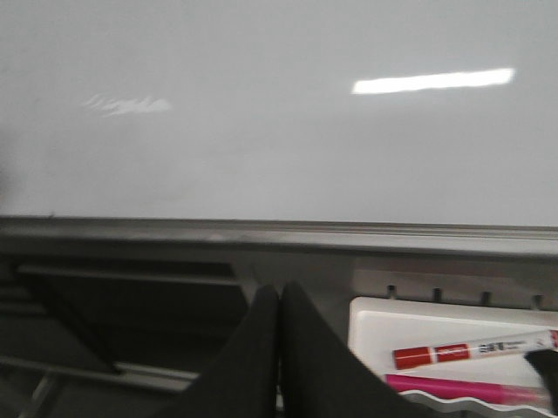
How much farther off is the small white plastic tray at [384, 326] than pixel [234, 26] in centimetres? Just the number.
11.3

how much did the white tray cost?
i can't tell its price from a photo.

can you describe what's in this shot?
a big glossy white surface with a metallic-looking edge fills the top half. below it on the right there's a white tray holding a couple of marker-like sticks, one red and white and one pink. the lower left is dark, and a blurry dark shape pokes up from the bottom middle.

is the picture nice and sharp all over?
no, it's a bit soft and blurry, especially toward the left side.

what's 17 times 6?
it's 102

